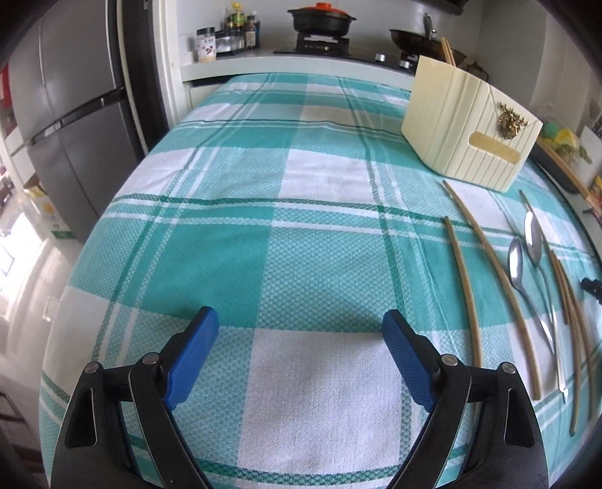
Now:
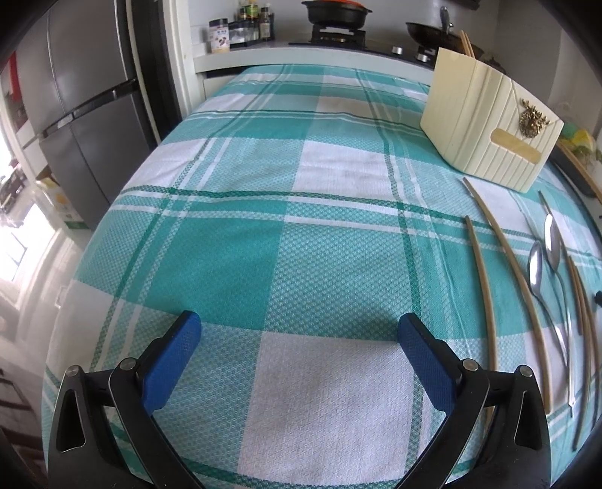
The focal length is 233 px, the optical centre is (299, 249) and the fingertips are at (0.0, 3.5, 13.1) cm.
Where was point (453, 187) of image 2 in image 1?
[433, 189]
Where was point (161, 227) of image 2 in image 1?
[154, 233]
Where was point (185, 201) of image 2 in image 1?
[177, 208]
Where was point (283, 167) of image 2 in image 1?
[269, 175]
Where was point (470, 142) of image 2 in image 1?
[449, 145]
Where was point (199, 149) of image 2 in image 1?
[188, 158]
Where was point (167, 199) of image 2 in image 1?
[159, 207]
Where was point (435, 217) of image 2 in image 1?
[415, 218]
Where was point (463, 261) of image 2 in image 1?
[443, 258]
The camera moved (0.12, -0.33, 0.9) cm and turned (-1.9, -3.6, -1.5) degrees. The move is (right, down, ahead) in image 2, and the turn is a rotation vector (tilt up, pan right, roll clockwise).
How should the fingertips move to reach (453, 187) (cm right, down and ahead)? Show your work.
In image 1: (433, 189)
Lens distortion: too large to triangulate
Depth ≈ 18.1 cm
Right of the camera ≈ 14.7 cm
Down from the camera ≈ -5.9 cm
Offset = (right, down, depth) − fingertips = (14.7, -5.9, 18.1) − (0.0, 3.5, 13.1) = (14.7, -9.4, 5.0) cm
Is that point where the fingertips would close? no
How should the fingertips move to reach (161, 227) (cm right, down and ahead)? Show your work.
In image 1: (154, 233)
Lens distortion: too large to triangulate
Depth ≈ 14.5 cm
Right of the camera ≈ -9.8 cm
Down from the camera ≈ -1.6 cm
Offset = (right, down, depth) − fingertips = (-9.8, -1.6, 14.5) − (0.0, 3.5, 13.1) = (-9.8, -5.1, 1.4) cm
Is that point where the fingertips would close? no
